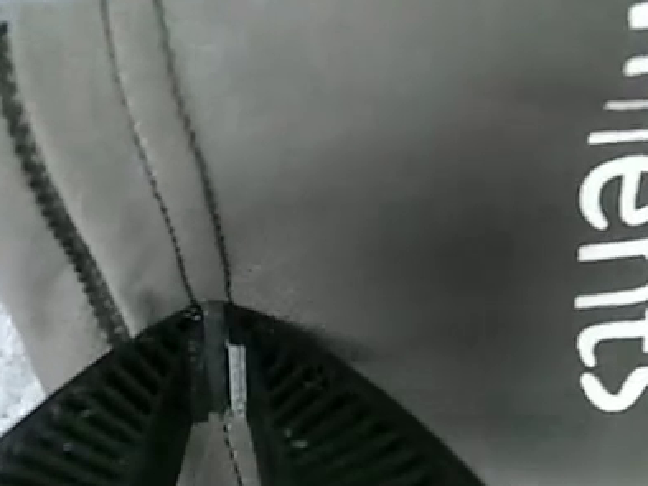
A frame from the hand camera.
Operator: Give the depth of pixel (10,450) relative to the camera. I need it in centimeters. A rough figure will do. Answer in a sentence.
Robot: The camera is 9 cm from pixel (10,450).
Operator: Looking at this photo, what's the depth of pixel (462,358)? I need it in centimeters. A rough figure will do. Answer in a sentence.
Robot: Its depth is about 12 cm.
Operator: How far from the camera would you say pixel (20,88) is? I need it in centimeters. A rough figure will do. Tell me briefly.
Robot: Close to 10 cm.
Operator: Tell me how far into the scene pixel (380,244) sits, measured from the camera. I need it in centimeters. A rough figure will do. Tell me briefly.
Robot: Estimated at 12 cm.
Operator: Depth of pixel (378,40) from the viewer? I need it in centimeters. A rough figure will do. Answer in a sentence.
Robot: I'd say 10 cm.
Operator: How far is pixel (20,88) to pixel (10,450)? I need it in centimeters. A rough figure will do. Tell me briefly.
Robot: Roughly 5 cm.
